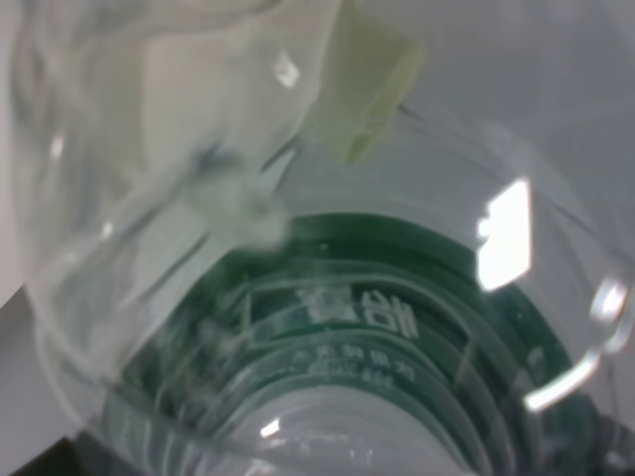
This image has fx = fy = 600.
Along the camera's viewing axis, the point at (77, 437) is 8 cm out.
